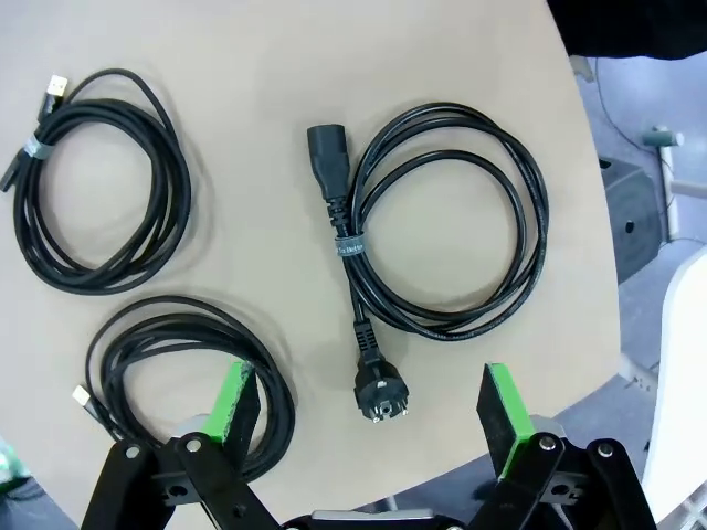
**Question:** What's the distance from my viewpoint to the surface at (176, 392) (cm)? Tell me briefly.
**Answer:** In this image, the depth of the surface at (176, 392) is roughly 27.0 cm.

**Question:** Is it the case that the surface at (158, 172) lies farther from the camera than the surface at (464, 295)? Return a boolean.
**Answer:** False

**Question:** Camera distance of the surface at (189, 289) (cm)? Tell me briefly.
**Answer:** The camera sees the surface at (189, 289) at a depth of 25.2 cm.

**Question:** For this image, determine the depth of the surface at (134, 394). (in cm) Tell me briefly.
**Answer:** The surface at (134, 394) sits 26.6 cm from the camera.

**Question:** How much distance separates the camera from the surface at (505, 31) (cm)? Tell me briefly.
**Answer:** The surface at (505, 31) has a depth from the camera of 23.5 cm.

